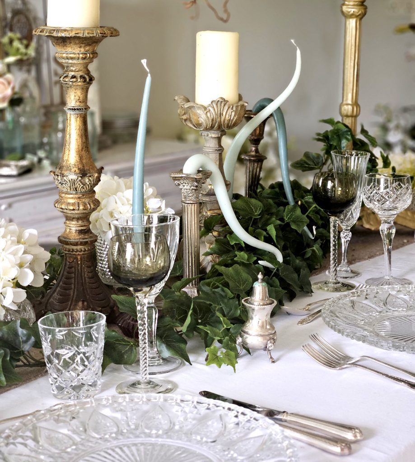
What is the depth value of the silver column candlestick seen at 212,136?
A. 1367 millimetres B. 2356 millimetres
A
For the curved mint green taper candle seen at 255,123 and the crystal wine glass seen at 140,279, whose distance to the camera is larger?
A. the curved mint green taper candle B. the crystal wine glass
A
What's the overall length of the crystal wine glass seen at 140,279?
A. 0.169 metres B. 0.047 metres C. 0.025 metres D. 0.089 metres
A
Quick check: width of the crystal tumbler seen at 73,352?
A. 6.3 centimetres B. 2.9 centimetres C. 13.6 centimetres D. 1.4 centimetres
A
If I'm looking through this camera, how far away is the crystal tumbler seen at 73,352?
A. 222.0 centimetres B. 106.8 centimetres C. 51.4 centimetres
B
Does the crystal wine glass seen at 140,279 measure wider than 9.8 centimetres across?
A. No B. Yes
A
